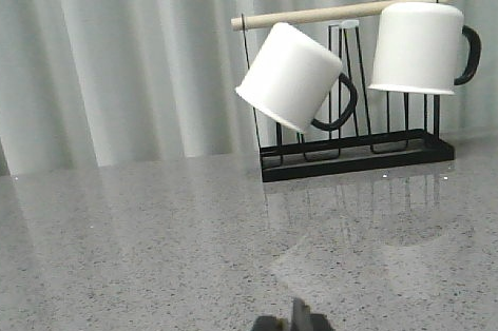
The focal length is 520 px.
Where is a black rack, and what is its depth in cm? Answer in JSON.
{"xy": [366, 150], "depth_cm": 70.1}
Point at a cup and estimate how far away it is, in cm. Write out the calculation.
Position in the image: (291, 76)
Opposite edges: (279, 123), (325, 48)
Apparent size = sqrt((325 - 279)^2 + (123 - 48)^2) = 88 px
Actual size ≈ 8.8 cm
Depth = focal length * actual size / apparent size = 520 * 8.8 / 88 = 52.0 cm
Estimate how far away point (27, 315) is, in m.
0.357
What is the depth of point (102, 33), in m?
0.714
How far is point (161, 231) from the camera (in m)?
0.487
